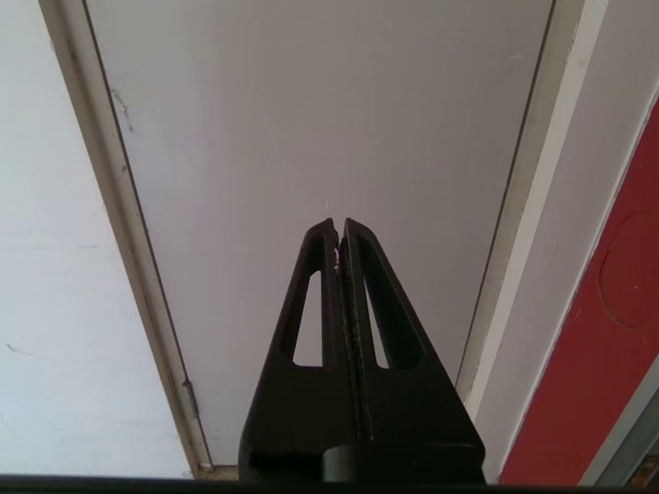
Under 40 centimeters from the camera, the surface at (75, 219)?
No.

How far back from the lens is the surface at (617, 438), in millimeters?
The camera is 601 millimeters from the surface at (617, 438).

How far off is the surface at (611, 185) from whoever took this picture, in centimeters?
58.6 centimeters.

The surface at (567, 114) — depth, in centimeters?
Somewhere near 54.5 centimeters.

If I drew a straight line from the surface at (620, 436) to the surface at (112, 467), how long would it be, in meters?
Just about 0.951 meters.

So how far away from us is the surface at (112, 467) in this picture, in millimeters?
The depth is 939 millimeters.

